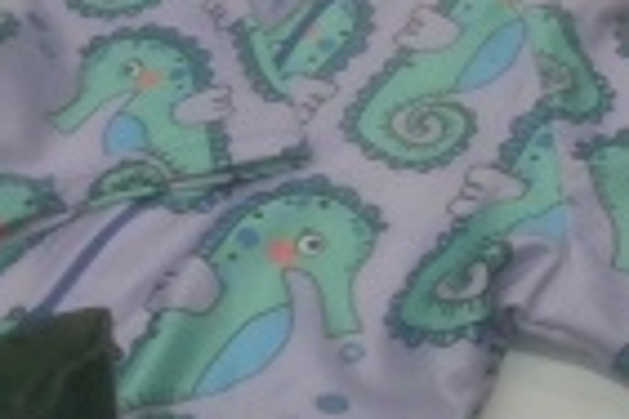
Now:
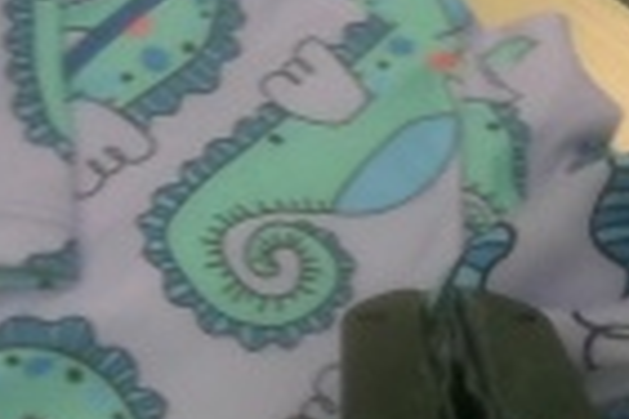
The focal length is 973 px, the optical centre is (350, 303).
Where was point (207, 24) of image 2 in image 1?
[352, 19]
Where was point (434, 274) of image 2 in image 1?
[527, 105]
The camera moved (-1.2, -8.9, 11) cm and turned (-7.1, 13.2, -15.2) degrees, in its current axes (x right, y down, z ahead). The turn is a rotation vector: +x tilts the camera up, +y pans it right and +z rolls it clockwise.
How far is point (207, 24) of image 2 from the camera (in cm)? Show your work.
Same point in image 1: (352, 19)
Lens distortion: small
With the camera's turn undone = (352, 19) rotated by (7.1, -13.2, 15.2) degrees = (218, -142)
Disparity in y = -142 − 24 = -166 px
Pixels from centre = -142 − 303 = -445 px
Depth = (focal length × move down − pixels from centre × move ahead) / disparity = (973 × (-8.9) − (-445) × 11) / (-166) = (-8659.7 − (-4895)) / (-166) = -3764.7 / (-166) = 22.7 cm
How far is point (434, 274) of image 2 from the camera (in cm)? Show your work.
Same point in image 1: (527, 105)
Lens distortion: small
With the camera's turn undone = (527, 105) rotated by (7.1, -13.2, 15.2) degrees = (367, 7)
Disparity in y = 7 − 274 = -267 px
Pixels from centre = 7 − 303 = -296 px
Depth = (focal length × move down − pixels from centre × move ahead) / disparity = (973 × (-8.9) − (-296) × 11) / (-267) = (-8659.7 − (-3256)) / (-267) = -5403.7 / (-267) = 20.2 cm
